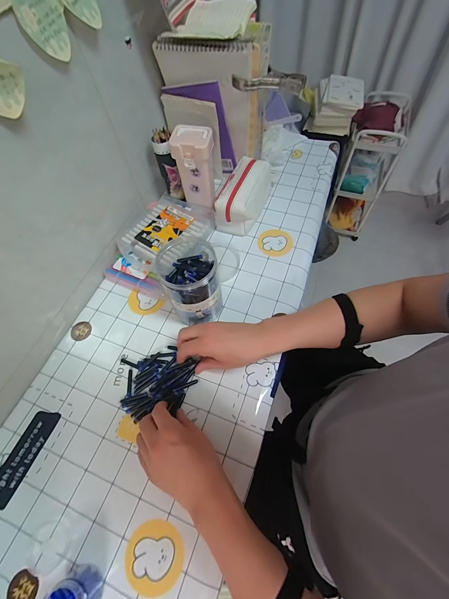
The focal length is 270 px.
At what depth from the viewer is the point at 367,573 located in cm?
26.1

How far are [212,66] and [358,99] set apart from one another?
2.953 ft

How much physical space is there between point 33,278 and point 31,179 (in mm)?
154

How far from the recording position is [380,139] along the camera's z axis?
45.86 inches

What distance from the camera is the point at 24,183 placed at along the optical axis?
0.377 m

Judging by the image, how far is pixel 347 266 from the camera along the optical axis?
6.133 feet

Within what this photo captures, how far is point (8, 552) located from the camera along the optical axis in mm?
371

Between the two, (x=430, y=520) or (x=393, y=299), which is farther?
(x=393, y=299)

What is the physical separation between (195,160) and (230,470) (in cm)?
58.0

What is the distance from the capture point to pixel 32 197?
1.298 feet

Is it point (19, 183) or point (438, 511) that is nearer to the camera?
point (438, 511)

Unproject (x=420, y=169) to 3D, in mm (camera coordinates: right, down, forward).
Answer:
(1137, -752, 1537)

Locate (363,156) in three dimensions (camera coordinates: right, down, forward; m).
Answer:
(0.776, -0.798, 1.476)

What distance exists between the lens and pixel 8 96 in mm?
313

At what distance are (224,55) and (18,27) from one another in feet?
1.126

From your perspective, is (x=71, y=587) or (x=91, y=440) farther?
(x=91, y=440)

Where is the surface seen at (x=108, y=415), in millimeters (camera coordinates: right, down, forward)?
(-198, 198, 452)

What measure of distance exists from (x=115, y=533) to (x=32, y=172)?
1.735 ft

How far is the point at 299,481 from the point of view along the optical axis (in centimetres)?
51.8

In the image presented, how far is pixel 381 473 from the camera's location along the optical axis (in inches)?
11.37

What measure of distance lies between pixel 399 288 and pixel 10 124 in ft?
1.925

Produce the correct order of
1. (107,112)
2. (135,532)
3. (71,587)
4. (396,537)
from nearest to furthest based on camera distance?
(396,537) → (71,587) → (135,532) → (107,112)

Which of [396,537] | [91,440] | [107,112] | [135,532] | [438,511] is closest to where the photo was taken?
[438,511]
